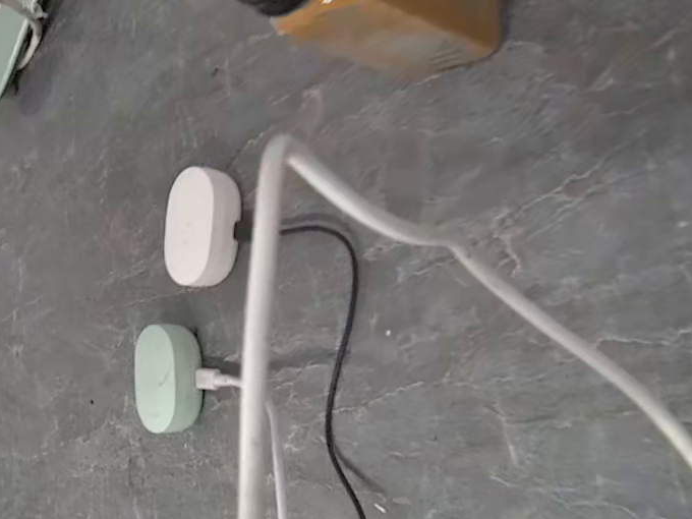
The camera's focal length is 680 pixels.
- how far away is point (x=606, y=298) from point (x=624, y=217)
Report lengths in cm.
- Around 2.7cm.
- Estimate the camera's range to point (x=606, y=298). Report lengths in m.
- Around 0.285m.
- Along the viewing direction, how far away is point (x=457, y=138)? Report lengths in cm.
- Around 32.0cm.
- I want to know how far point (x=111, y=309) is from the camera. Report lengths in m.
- Around 0.466m.
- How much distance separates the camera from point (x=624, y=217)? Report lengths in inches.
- Around 11.0in.
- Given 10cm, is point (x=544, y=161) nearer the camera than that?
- No.
